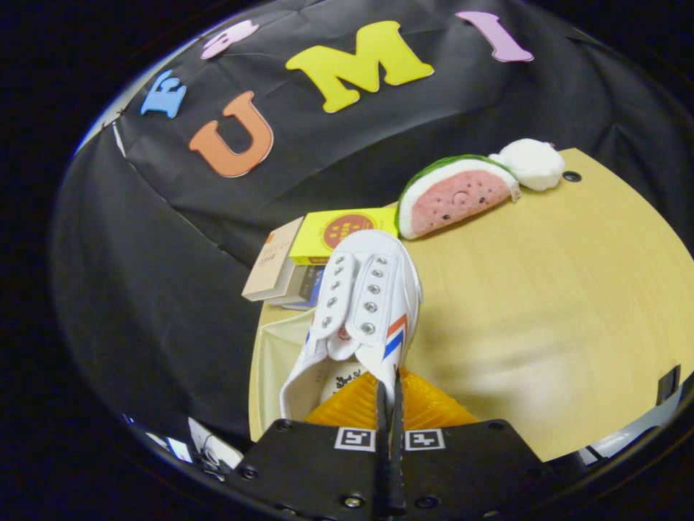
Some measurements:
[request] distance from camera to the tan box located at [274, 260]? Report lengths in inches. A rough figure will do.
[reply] 25 in
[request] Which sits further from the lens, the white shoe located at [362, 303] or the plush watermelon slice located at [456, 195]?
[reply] the plush watermelon slice
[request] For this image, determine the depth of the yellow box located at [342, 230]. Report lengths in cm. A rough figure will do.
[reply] 58 cm
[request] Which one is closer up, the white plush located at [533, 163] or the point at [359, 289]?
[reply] the point at [359, 289]
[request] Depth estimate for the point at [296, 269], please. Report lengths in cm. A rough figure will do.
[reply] 60 cm
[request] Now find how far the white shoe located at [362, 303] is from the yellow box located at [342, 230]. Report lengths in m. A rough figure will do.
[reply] 0.45 m
